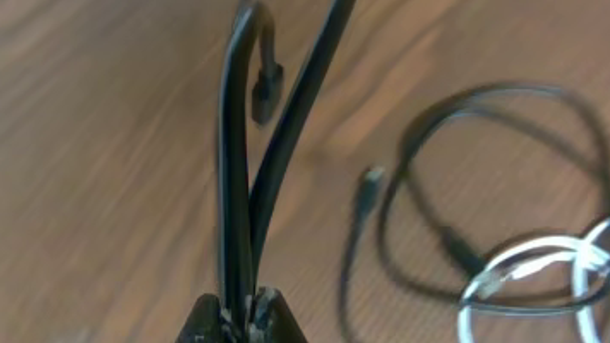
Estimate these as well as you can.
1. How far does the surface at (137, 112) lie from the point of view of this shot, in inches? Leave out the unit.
15.1
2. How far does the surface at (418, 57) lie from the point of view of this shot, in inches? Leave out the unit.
15.0
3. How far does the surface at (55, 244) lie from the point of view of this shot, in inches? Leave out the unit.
14.2
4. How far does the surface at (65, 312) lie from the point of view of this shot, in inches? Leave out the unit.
13.7
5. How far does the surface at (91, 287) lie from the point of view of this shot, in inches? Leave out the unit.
13.9
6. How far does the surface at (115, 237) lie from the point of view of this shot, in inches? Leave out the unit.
14.2
